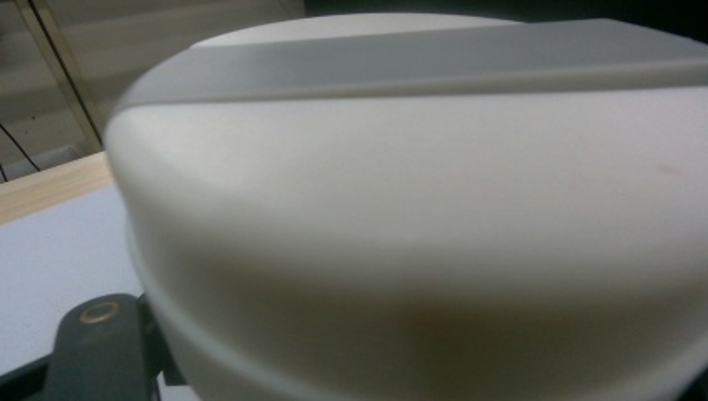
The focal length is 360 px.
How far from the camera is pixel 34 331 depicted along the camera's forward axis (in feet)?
0.542

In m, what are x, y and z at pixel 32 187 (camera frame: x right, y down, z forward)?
(-0.260, -0.010, 0.290)

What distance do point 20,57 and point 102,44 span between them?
0.203 meters

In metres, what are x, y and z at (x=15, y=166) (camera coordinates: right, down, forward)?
(-0.997, -0.102, 1.060)

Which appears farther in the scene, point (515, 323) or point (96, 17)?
point (96, 17)

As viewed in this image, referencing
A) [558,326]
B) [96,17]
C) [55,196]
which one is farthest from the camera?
[96,17]

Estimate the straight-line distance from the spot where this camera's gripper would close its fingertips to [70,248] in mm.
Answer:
196

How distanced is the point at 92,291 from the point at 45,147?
1.250 m

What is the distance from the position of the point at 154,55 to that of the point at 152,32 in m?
0.073

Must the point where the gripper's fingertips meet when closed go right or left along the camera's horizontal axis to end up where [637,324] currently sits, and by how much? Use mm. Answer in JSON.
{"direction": "right", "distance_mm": 30}

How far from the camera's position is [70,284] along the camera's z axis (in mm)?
186

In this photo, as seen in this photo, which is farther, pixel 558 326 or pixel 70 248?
pixel 70 248

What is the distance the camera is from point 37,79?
3.358 feet

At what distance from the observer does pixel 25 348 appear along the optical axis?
6.26 inches

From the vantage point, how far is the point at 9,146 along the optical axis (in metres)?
1.026

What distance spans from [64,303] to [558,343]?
215 millimetres

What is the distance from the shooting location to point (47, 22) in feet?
3.262

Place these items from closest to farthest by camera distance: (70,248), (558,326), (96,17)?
(558,326) < (70,248) < (96,17)

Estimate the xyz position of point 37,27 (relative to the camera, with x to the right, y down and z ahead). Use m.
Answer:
(-0.862, -0.472, 0.981)

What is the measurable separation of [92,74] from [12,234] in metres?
1.163

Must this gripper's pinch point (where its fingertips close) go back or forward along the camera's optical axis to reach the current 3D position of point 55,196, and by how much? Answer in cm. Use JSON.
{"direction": "forward", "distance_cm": 16.8}

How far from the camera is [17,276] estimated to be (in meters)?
0.190

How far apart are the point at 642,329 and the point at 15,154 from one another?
4.700 feet

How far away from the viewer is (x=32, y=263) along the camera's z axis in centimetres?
19.7

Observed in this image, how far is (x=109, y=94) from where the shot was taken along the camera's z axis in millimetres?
1169

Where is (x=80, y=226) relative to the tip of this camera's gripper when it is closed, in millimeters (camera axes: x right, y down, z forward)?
(-177, 8, 107)

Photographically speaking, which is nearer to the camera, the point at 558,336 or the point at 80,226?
the point at 558,336
